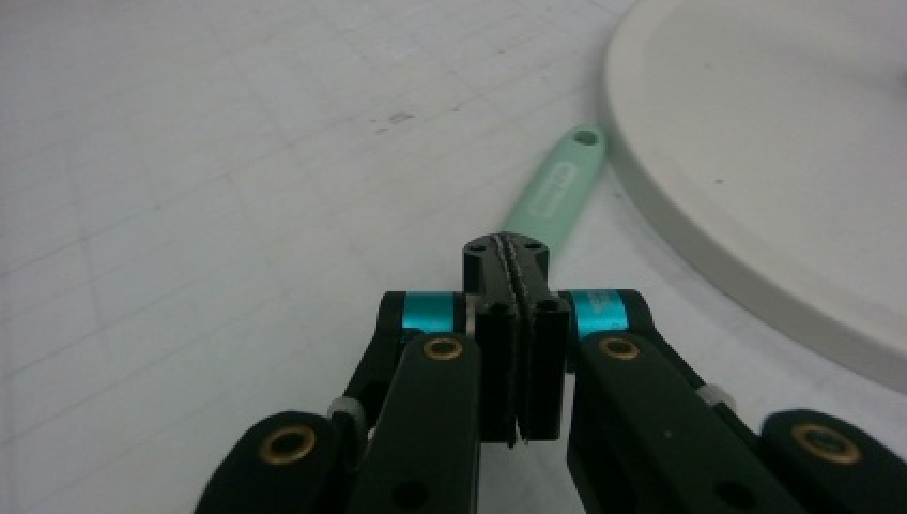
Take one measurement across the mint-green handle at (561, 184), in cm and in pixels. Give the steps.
True size ≈ 1.7 cm
Edge pixels: (539, 170), (586, 200)
Apparent size = √((586 − 539)² + (200 − 170)²) = 56 px
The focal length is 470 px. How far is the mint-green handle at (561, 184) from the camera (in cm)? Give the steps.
Depth = focal length × true size / apparent size = 470 × 1.7 / 56 = 14.3 cm
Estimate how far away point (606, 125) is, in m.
0.152
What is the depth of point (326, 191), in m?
0.152
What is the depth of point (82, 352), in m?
0.124
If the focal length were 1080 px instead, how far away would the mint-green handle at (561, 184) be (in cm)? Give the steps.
Depth = focal length × true size / apparent size = 1080 × 1.7 / 56 = 32.8 cm
